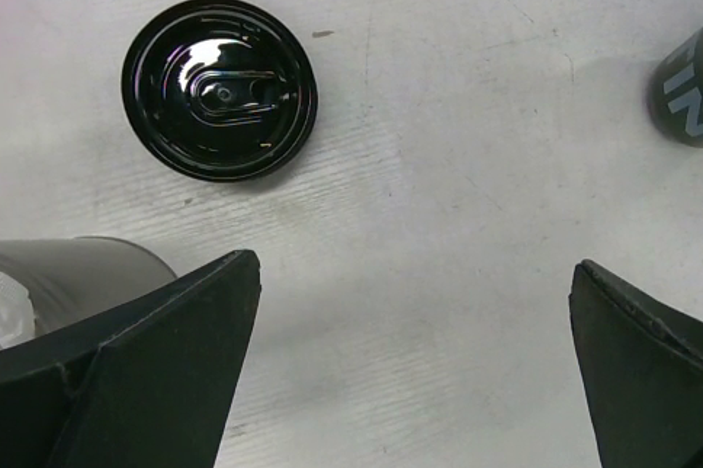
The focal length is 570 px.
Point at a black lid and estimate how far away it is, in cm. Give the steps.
Position in the image: (220, 93)
Edges: (122, 90), (315, 90)
Apparent size = 315 - 122 = 193 px
True size ≈ 8.9 cm
Depth = focal length × true size / apparent size = 570 × 8.9 / 193 = 26.3 cm
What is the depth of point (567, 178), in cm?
35.8
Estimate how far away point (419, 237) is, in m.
0.339
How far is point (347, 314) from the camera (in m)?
0.329
